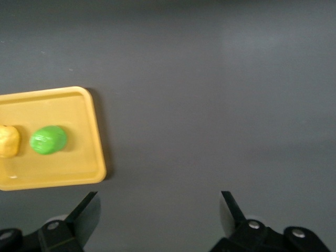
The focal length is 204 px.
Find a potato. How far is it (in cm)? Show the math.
Position in the image: (7, 141)
Edges: (10, 125), (10, 157)
Apparent size = 157 - 125 = 32 px
Physical size ≈ 9.0 cm
Depth = focal length × physical size / apparent size = 204 × 9.0 / 32 = 57.4 cm
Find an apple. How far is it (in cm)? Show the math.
Position in the image: (48, 140)
Edges: (43, 127), (53, 152)
Apparent size = √((53 - 43)² + (152 - 127)²) = 27 px
Physical size ≈ 7.1 cm
Depth = focal length × physical size / apparent size = 204 × 7.1 / 27 = 53.6 cm
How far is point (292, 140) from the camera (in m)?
0.547
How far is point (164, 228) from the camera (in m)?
0.615
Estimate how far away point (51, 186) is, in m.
0.600
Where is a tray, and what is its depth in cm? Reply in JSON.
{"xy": [78, 173], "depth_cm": 58.3}
